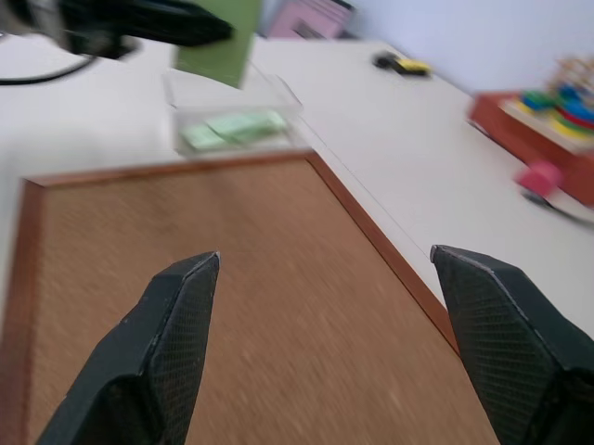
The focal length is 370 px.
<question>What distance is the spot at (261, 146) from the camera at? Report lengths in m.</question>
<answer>0.429</answer>
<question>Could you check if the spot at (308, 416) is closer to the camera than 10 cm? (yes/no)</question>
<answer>No.</answer>
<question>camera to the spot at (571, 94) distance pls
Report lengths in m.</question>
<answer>0.491</answer>
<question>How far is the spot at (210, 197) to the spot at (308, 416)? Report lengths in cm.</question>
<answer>20.6</answer>
